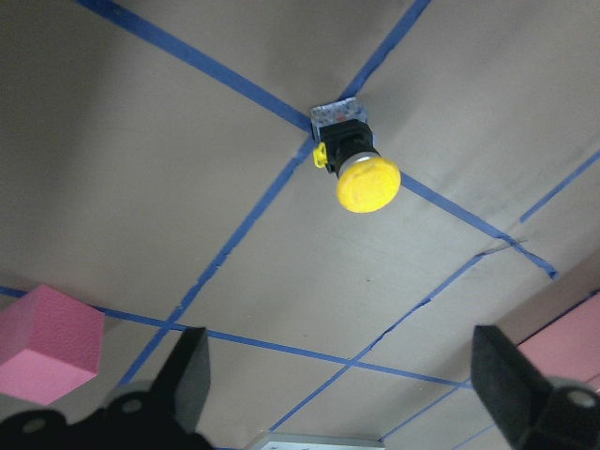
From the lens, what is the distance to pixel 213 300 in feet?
1.32

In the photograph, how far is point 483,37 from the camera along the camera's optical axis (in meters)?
0.28

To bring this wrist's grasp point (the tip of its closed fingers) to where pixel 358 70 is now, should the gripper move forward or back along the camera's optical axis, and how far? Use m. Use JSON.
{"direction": "forward", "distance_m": 0.122}

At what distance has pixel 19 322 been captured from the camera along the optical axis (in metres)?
0.32

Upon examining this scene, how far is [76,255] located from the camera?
1.086ft

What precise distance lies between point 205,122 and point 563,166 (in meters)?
0.31

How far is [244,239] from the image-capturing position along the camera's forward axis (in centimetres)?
36.0

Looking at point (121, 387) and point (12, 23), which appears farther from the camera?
point (121, 387)

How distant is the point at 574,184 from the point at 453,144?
0.15 meters

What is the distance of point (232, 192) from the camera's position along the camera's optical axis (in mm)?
325

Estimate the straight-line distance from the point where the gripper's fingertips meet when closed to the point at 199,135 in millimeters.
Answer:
180

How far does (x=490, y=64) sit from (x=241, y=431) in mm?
544

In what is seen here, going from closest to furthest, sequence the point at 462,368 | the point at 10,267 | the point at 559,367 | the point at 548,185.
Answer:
the point at 10,267, the point at 548,185, the point at 559,367, the point at 462,368

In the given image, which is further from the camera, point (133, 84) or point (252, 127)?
point (252, 127)

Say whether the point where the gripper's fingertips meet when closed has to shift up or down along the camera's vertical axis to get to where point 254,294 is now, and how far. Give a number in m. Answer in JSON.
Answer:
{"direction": "down", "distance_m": 0.028}

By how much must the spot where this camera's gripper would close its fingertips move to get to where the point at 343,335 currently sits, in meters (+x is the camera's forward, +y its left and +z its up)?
(0.338, -0.029, -0.088)

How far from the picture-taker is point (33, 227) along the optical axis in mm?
305

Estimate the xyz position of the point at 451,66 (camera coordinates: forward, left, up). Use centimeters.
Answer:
(29.4, -9.7, 10.6)

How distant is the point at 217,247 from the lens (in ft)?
1.18

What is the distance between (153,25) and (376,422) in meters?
0.65

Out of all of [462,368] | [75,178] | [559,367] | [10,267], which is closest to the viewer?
[75,178]

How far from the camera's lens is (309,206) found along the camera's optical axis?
1.154 ft

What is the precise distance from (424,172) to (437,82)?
7.9cm

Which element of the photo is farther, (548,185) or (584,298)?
(584,298)

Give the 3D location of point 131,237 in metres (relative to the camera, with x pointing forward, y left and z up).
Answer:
(0.331, 0.133, -0.011)

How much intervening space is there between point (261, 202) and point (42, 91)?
0.16m

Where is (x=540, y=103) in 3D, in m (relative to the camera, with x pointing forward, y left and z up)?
(0.334, -0.178, 0.092)
